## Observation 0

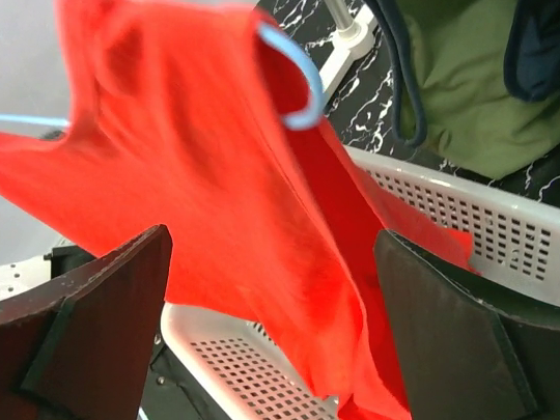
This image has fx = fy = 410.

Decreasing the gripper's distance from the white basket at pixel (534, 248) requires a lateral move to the right.
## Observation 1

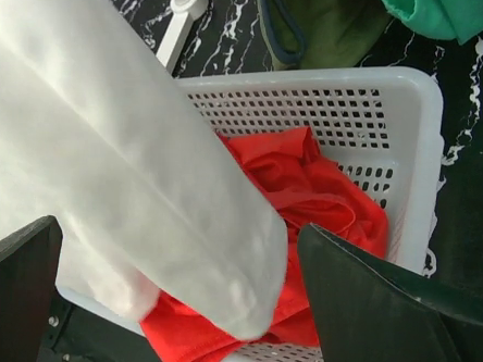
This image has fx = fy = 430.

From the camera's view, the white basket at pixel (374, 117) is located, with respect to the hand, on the right.
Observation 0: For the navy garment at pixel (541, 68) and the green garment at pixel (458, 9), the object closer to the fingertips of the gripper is the navy garment.
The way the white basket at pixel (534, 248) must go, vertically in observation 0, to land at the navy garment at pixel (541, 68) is up.
